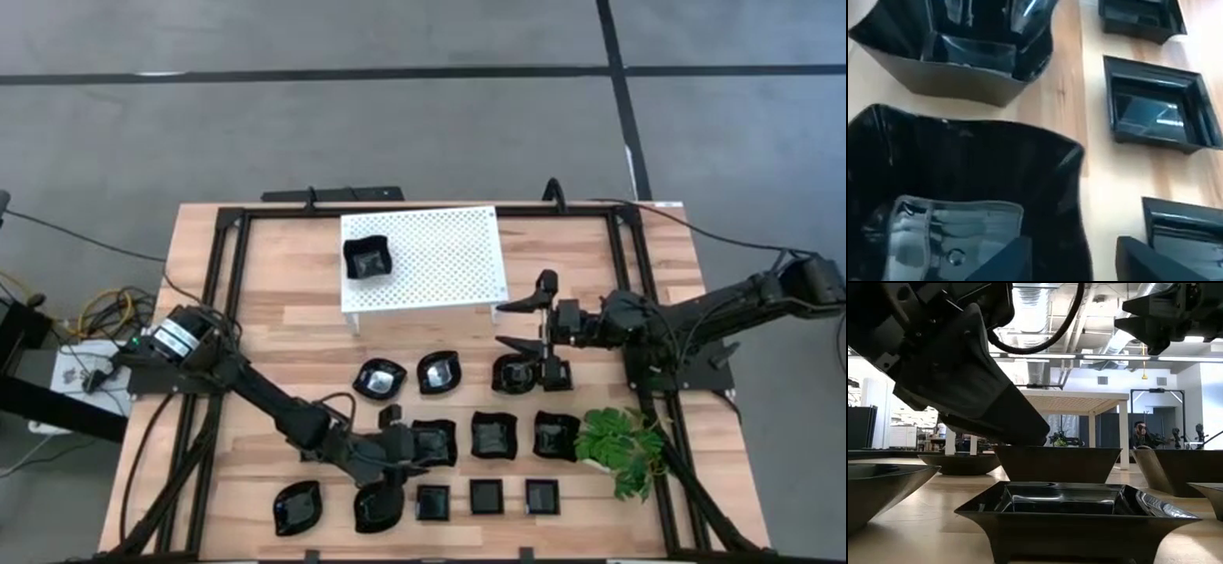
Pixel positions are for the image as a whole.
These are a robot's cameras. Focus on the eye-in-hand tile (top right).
Prompt: Would you need to slide right to line up with the wavy-edged plate @ [932, 229]? (yes/no)
Response: No.

Prompt: how far ahead of the gripper tips is the wavy-edged plate @ [932, 229] along its axis
[cm]
Response: Approximately 2.6 cm.

Prompt: How far across, left or right, is the small square plate @ [1208, 266] from the jaws? [cm]
Response: Right 6.1 cm.

Prompt: I need the approach-axis distance from the fingertips to the small square plate @ [1208, 266]. [cm]
Response: Approximately 3.9 cm.

